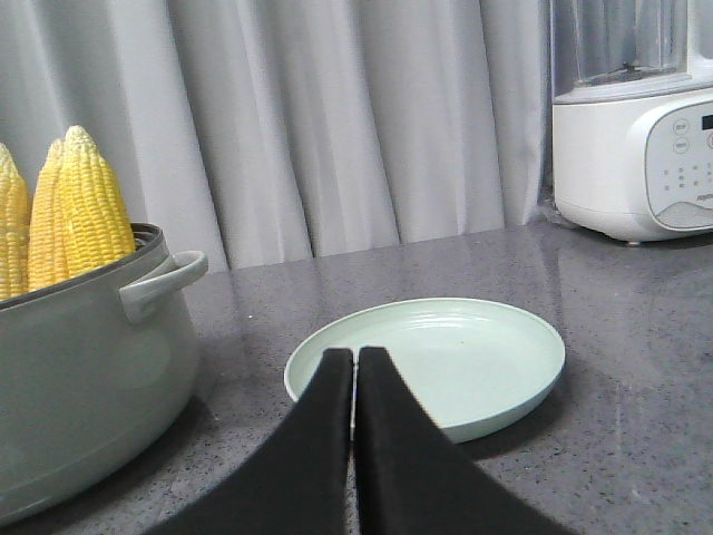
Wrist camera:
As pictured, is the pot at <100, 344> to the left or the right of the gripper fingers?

Left.

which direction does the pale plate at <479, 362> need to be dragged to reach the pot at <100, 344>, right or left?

Left.

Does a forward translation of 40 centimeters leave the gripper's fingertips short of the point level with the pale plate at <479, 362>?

No.

